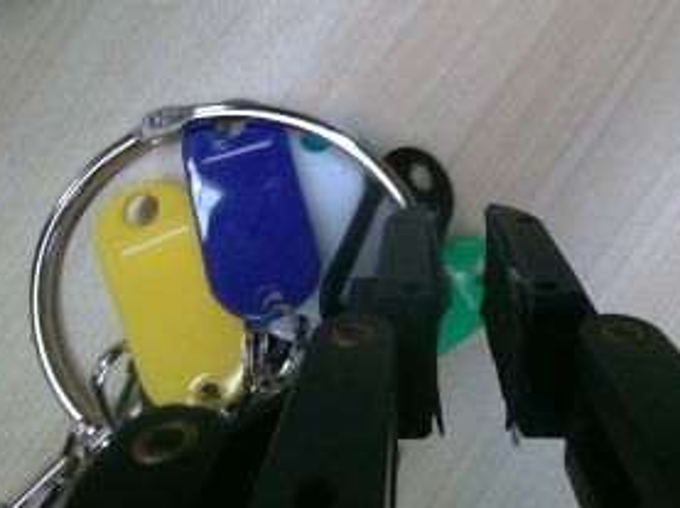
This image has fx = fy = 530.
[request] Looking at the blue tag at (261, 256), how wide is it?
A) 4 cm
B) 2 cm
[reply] B)
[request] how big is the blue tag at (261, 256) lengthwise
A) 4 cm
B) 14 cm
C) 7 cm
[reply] A)
